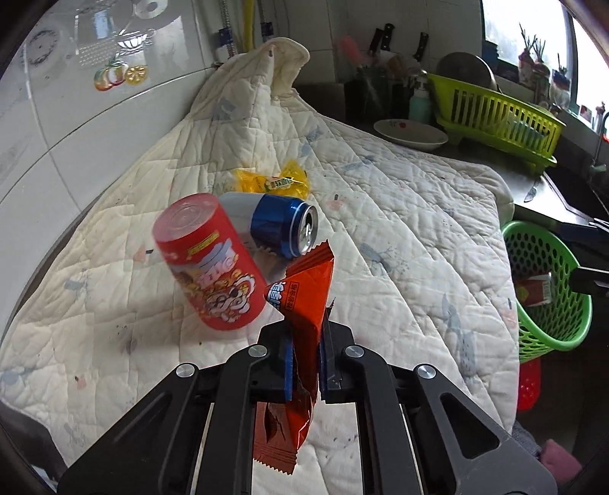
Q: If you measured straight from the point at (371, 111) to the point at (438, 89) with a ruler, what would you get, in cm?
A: 25.5 centimeters.
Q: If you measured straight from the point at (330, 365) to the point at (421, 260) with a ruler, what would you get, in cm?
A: 20.7 centimeters.
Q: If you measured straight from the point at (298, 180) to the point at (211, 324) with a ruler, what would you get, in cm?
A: 23.6 centimeters.
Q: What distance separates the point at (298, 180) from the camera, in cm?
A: 33.9 centimeters.
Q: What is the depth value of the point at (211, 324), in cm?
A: 19.2 centimeters.
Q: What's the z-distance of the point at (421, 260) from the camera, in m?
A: 0.241 meters.
